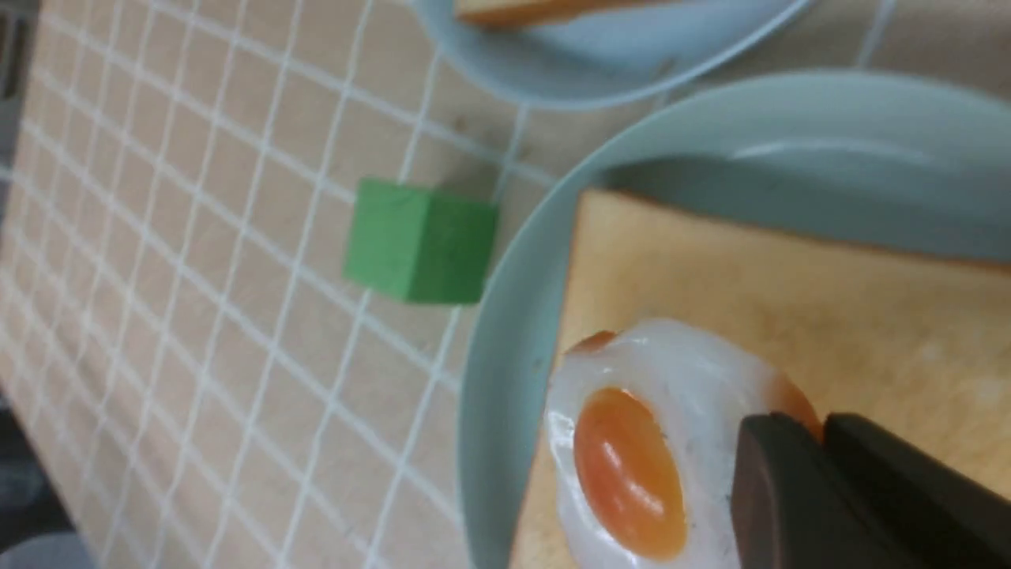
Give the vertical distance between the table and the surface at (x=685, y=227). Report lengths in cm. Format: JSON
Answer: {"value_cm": 2.3}
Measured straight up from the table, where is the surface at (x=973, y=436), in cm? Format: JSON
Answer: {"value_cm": 2.1}
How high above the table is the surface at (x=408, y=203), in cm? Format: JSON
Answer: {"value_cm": 3.5}
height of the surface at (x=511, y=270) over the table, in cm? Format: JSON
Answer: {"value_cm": 1.9}
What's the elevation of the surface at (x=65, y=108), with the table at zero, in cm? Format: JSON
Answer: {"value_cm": 0.0}
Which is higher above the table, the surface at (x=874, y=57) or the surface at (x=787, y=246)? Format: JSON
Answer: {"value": "surface at (x=787, y=246)"}
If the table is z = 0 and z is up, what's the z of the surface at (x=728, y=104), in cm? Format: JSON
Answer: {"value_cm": 1.8}
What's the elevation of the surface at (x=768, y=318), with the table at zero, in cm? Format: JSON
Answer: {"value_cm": 2.3}
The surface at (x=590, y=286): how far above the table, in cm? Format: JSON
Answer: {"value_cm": 2.4}
